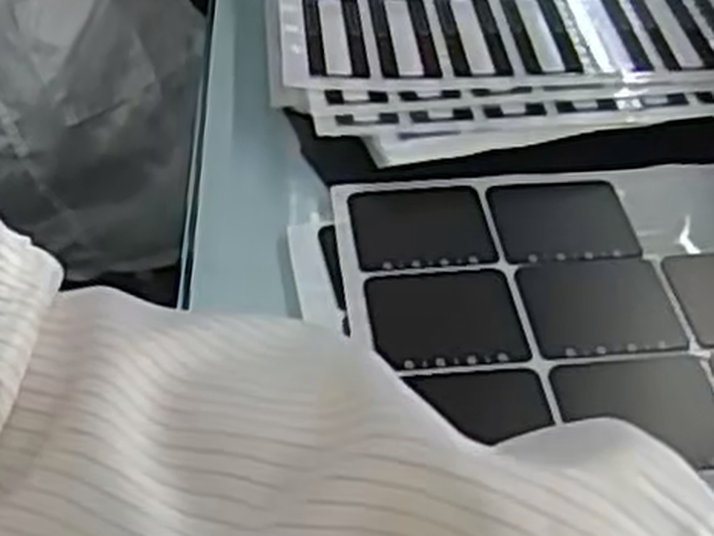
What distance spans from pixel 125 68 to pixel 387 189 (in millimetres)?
460

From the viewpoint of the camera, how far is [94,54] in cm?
87.8

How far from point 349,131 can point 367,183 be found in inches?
0.93

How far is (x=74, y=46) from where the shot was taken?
0.874 meters

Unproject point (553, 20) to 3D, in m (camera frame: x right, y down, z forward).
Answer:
(0.095, -0.120, 0.546)

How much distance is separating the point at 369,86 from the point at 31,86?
0.461m

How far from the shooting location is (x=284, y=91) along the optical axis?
0.508 m

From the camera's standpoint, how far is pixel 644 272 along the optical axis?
0.447 m

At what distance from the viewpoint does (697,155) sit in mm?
495

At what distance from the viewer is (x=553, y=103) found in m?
0.496

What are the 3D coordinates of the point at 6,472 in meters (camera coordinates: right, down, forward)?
(-0.094, 0.054, 0.312)

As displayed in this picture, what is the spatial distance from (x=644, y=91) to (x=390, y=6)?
132mm

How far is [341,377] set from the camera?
0.298m

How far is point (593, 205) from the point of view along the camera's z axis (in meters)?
0.490

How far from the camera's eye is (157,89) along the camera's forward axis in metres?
0.879

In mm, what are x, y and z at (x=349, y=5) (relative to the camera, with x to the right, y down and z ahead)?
(-4, -126, 542)

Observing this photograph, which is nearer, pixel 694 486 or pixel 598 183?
pixel 694 486

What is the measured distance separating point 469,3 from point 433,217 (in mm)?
131

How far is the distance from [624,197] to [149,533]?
288 mm
